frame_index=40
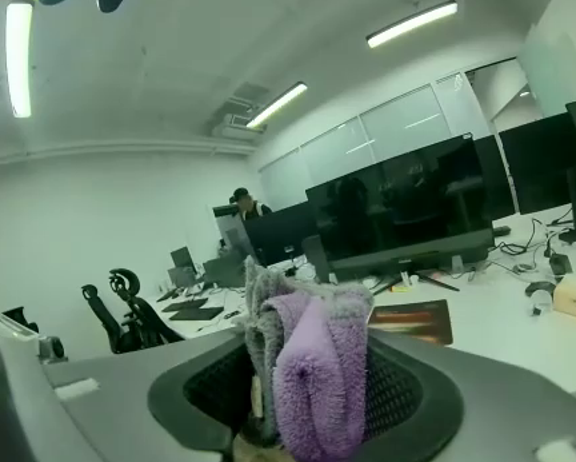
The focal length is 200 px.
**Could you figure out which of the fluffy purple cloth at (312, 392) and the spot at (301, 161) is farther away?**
the spot at (301, 161)

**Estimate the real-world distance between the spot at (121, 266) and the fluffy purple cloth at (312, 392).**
3.26 m

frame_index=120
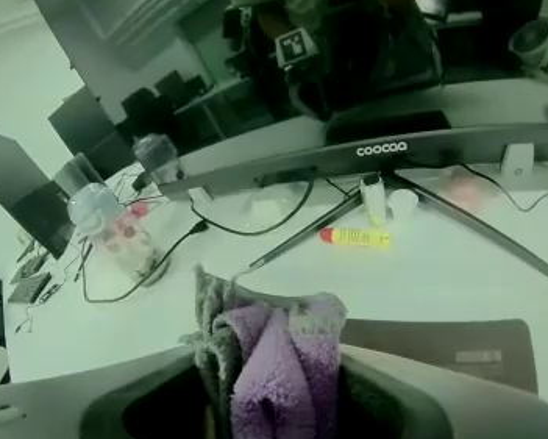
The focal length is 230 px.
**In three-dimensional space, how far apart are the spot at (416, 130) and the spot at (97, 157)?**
1.04 m

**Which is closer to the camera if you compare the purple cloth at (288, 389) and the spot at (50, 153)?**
the purple cloth at (288, 389)

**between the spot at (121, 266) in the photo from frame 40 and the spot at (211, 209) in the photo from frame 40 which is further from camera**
the spot at (211, 209) in the photo from frame 40

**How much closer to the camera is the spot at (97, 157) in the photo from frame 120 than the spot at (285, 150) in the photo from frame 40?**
3.01 m

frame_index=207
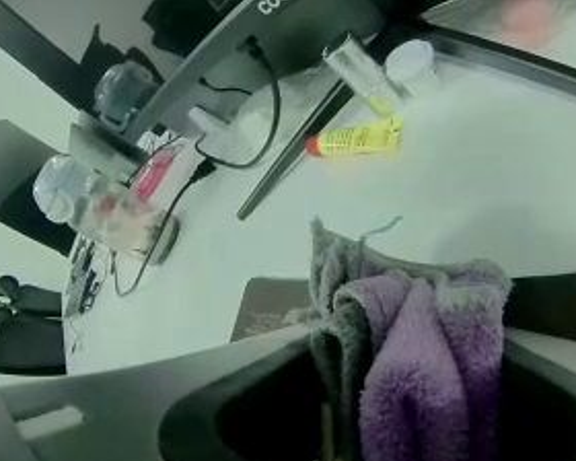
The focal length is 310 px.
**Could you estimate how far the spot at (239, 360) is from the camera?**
0.09 m

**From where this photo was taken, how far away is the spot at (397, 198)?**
0.16 m

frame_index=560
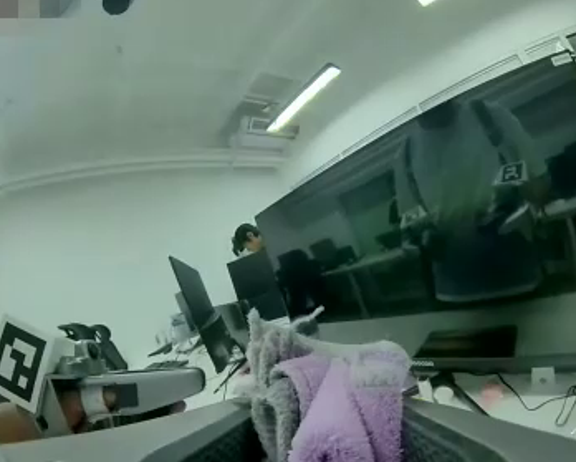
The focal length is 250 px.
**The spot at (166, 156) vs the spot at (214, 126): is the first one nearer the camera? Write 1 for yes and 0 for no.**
1

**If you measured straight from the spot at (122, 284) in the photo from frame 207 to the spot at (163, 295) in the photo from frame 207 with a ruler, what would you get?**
0.24 m

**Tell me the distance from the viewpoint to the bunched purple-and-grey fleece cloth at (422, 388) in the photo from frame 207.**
0.07 m

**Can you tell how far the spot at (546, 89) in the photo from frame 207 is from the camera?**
0.11 m

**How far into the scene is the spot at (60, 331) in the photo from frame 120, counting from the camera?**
0.36 m

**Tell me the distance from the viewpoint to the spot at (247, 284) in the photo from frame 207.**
0.25 m

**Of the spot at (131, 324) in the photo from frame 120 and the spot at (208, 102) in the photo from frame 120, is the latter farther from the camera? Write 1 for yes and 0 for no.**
0

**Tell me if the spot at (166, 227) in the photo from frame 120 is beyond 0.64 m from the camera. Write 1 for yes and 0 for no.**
0

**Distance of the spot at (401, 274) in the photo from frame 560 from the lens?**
0.34 m

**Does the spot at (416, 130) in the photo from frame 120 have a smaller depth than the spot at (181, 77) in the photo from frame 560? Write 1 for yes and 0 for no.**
1

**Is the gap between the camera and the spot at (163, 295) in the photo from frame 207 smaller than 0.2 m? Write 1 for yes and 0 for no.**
0

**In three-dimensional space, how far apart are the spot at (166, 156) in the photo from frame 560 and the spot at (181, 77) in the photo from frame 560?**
0.97 m

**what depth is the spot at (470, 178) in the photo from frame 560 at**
0.25 m

